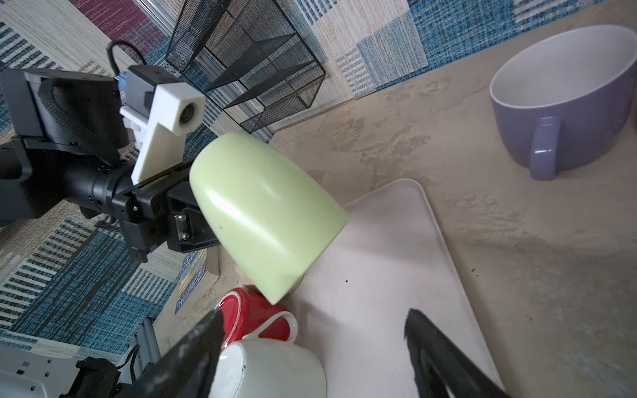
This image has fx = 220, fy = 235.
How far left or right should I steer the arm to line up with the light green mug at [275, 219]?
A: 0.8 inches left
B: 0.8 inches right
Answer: A
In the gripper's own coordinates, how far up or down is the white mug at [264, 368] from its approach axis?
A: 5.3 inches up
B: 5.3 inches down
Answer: B
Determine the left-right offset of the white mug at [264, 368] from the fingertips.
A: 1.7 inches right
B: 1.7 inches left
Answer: B
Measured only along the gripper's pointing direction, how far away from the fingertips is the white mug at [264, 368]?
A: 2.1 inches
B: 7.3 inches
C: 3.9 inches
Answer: A
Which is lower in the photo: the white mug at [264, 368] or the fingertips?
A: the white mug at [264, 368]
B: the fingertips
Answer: A
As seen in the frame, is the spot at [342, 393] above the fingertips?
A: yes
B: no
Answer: B
